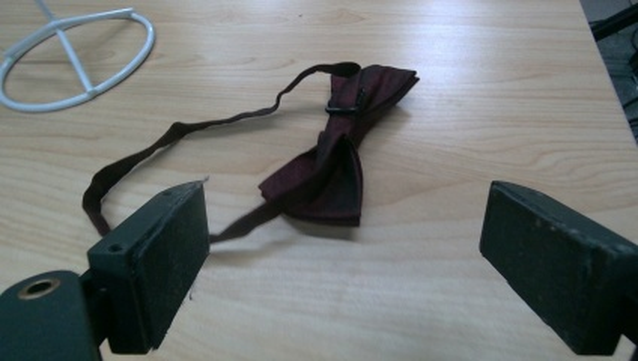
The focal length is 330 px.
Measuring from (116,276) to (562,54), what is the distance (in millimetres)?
286

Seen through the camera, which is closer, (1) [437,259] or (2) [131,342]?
(2) [131,342]

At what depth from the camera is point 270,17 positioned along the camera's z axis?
293 millimetres

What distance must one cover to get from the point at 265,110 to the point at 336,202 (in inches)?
3.55

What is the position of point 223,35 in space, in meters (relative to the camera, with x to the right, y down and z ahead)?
(-0.083, -0.127, 0.286)

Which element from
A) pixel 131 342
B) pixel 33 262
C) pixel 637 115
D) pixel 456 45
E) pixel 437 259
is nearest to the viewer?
pixel 131 342

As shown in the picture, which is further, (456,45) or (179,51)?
(179,51)

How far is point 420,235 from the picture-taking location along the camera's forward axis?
0.542ft

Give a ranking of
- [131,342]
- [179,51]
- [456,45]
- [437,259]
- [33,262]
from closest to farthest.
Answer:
[131,342] < [437,259] < [33,262] < [456,45] < [179,51]

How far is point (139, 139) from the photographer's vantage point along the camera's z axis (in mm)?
223

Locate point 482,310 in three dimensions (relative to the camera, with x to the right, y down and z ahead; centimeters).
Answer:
(7.2, 5.8, 14.3)

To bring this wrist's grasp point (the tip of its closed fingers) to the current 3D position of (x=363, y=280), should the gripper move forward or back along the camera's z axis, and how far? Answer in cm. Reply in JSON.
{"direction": "forward", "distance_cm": 4.4}

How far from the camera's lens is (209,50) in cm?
27.4

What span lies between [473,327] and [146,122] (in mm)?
235

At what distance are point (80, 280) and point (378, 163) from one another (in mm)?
156

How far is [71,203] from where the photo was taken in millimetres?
199

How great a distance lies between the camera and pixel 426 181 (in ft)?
0.598

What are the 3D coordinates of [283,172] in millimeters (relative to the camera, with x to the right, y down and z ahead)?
(-19, -4, 179)

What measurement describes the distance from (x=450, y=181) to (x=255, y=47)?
18.9cm

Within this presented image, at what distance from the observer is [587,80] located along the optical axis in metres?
0.211

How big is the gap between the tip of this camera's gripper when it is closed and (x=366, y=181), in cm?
7.7

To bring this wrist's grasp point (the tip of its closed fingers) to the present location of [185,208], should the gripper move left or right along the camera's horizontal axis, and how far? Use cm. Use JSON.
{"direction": "left", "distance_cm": 4.3}

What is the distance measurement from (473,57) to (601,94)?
0.263ft

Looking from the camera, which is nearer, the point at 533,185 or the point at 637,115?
the point at 533,185

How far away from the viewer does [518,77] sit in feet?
0.719

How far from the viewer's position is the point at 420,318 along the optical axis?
14.4 centimetres

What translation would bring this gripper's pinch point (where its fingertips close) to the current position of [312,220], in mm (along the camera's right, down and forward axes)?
(-12, 14, 52)
